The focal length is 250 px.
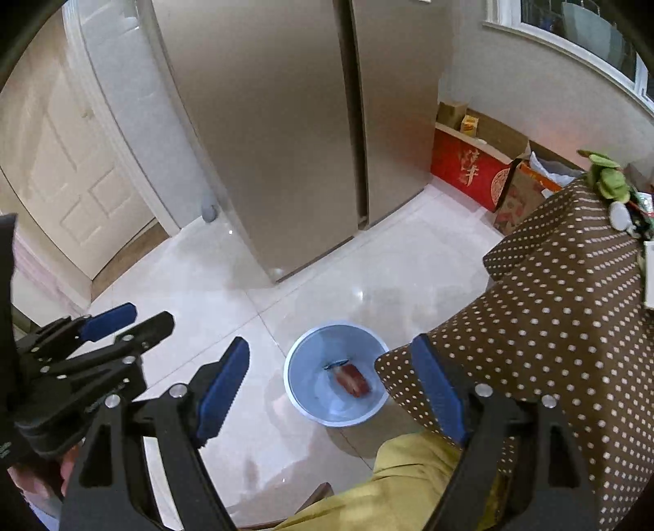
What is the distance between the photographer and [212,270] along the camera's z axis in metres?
1.079

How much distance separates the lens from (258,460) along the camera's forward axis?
2.020 ft

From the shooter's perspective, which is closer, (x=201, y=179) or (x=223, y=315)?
(x=223, y=315)

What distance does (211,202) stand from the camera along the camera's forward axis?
1317 millimetres

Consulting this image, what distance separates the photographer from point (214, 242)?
118.5 cm

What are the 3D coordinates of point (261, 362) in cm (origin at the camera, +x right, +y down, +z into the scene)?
(-23.2, 30.7, 81.2)

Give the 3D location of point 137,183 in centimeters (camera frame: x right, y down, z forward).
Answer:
(-96.3, -45.8, 94.3)

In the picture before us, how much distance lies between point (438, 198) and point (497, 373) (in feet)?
3.915

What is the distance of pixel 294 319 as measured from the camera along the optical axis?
89.2 centimetres

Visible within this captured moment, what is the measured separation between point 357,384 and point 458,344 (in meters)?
0.568

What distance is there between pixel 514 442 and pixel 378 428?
62.7cm

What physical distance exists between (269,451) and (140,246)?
144.9 centimetres

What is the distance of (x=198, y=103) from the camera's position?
0.395 meters

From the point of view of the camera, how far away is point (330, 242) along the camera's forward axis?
1.003m

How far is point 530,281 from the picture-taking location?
0.498 ft

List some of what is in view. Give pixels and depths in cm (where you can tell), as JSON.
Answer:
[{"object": "brown dotted cloth", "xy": [572, 311]}, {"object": "crumpled red paper bag", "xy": [352, 380], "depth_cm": 69.7}, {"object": "yellow-clad leg", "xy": [409, 482], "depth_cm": 21.5}, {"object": "red box", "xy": [466, 172], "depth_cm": 105.7}, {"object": "white door", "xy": [61, 163]}, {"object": "light blue bin", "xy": [315, 351], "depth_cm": 65.6}]

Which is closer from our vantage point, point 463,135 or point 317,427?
point 317,427

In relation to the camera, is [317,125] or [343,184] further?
[343,184]
